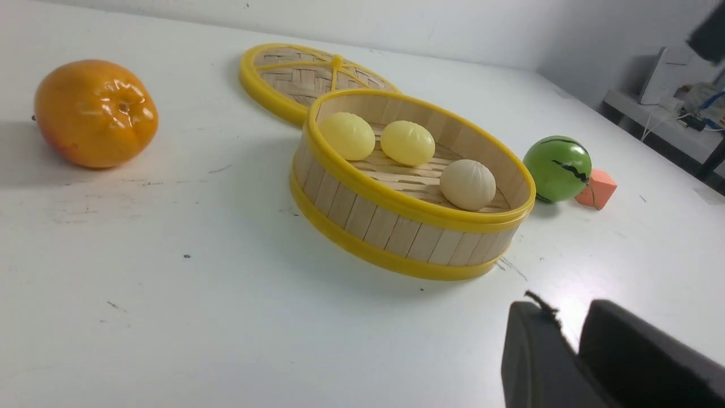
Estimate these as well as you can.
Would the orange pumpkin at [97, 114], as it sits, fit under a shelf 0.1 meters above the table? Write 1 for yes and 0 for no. 1
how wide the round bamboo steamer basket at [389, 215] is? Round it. About 0.20 meters.
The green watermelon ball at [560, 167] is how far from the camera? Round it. About 0.56 meters.
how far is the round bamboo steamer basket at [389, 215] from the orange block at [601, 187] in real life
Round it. About 0.36 meters.
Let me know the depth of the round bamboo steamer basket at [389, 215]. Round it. About 0.39 meters.
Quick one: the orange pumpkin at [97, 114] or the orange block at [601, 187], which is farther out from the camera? The orange block.
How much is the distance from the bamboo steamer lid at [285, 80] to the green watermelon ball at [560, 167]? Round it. About 0.33 meters.
